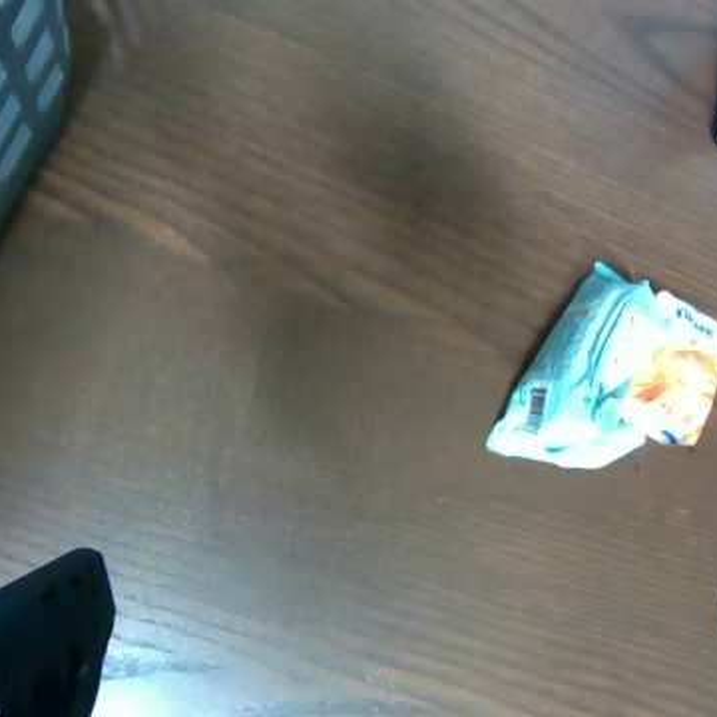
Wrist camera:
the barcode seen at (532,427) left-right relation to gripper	Right.
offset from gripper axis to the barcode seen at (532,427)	Right 6.1 cm, then down 10.7 cm.
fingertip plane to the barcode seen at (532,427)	21.6 cm.
